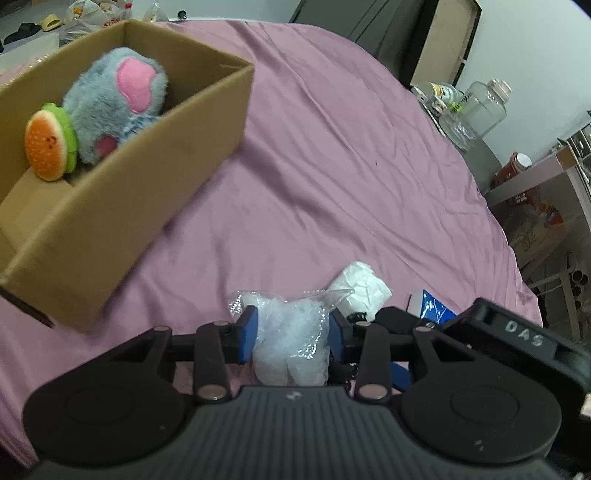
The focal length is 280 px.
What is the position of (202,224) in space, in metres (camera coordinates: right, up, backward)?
(-0.066, 0.016, -0.196)

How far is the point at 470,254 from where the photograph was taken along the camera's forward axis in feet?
1.078

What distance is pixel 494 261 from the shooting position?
1.108ft

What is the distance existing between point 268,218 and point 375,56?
1.990ft

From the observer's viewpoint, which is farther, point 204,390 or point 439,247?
point 439,247

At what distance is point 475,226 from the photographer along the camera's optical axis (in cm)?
35.5

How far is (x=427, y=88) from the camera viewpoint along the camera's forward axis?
0.587 m

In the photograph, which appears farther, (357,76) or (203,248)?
(357,76)

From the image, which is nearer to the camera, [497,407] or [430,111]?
[497,407]

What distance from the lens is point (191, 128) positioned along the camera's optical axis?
0.135 meters

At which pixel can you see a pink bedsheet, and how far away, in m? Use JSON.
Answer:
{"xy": [332, 166], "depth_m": 0.280}

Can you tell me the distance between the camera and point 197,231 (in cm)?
19.1

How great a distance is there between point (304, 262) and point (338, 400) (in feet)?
0.521

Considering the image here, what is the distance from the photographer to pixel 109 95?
0.439 ft

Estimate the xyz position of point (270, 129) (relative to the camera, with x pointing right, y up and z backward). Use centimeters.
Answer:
(-2.3, 11.9, -26.4)

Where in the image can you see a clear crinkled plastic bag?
(292, 340)

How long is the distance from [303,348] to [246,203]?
0.424 ft

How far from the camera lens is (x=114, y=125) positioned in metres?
0.151

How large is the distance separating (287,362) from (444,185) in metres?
0.375
